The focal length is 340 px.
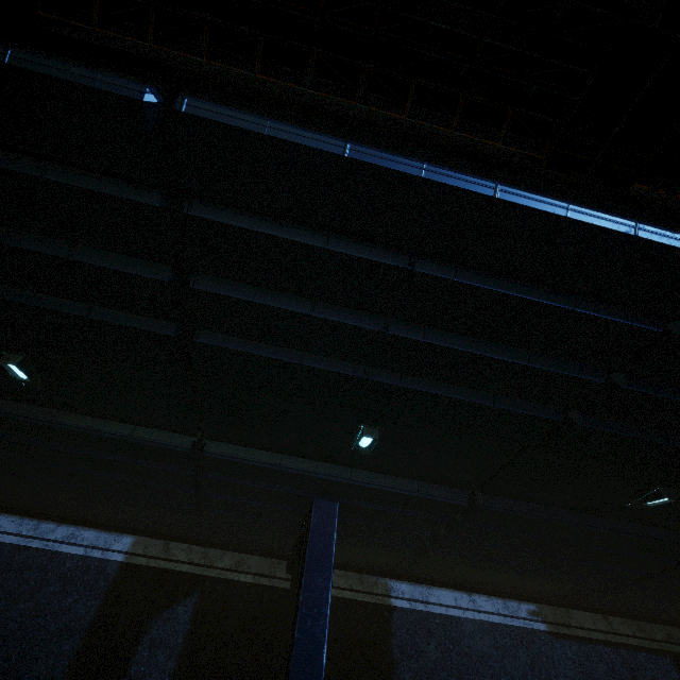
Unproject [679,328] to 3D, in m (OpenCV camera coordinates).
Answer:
(4.15, -0.14, 4.16)

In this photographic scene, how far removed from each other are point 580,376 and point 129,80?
6.18 m

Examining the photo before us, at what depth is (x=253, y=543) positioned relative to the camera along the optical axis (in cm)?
1059

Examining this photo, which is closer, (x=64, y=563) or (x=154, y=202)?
(x=154, y=202)

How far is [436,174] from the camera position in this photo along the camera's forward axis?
10.6 feet

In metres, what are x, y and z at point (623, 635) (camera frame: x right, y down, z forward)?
(9.58, 10.01, 11.50)

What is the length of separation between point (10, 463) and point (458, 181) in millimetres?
10882

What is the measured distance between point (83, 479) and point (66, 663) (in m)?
4.61

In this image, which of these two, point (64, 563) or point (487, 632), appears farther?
point (487, 632)

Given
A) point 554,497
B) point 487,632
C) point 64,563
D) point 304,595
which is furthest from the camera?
point 487,632

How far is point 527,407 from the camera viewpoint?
5277 mm

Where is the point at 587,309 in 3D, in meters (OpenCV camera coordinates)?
(2.93, -0.36, 4.03)

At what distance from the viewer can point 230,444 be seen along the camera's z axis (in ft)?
23.3

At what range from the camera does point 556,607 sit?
11695 mm

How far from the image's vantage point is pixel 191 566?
10273 millimetres

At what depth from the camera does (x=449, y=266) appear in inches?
155

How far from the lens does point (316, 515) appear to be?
7383 mm

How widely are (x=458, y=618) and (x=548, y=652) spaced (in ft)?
9.70

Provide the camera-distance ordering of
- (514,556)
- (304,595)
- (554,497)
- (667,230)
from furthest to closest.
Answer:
(514,556) > (554,497) > (304,595) > (667,230)

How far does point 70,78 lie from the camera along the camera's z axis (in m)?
2.96

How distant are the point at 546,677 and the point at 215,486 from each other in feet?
38.0

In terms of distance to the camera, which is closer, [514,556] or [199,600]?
[514,556]

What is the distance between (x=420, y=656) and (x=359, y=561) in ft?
9.53
